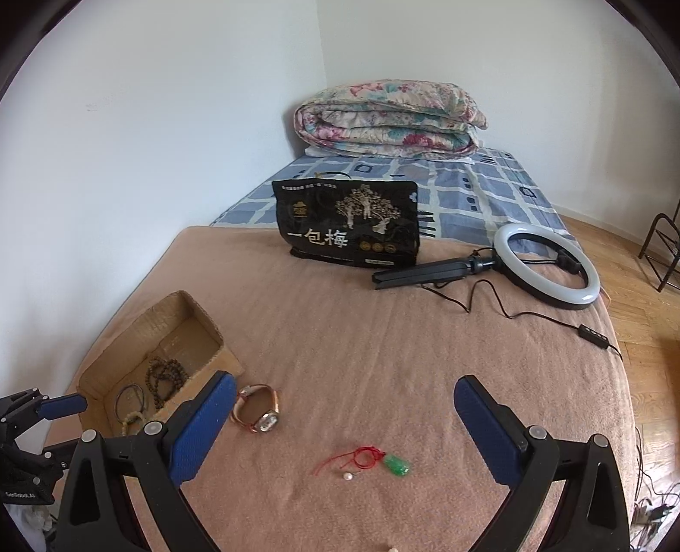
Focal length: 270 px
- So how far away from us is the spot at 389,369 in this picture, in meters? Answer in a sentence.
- From the lens, the spot at 389,369 is about 0.300 m away.
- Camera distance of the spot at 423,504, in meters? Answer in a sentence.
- The estimated depth of the spot at 423,504 from the camera is 0.174 m.
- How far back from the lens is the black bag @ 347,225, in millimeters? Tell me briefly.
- The black bag @ 347,225 is at a depth of 410 mm.
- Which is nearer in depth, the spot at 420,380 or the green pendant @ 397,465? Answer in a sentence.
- Of the spot at 420,380 and the green pendant @ 397,465, the shallower in depth is the green pendant @ 397,465.
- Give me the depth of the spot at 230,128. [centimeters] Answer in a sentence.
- Relative to the camera, the spot at 230,128 sits at a depth of 69.5 cm.
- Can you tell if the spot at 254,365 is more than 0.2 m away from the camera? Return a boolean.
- true
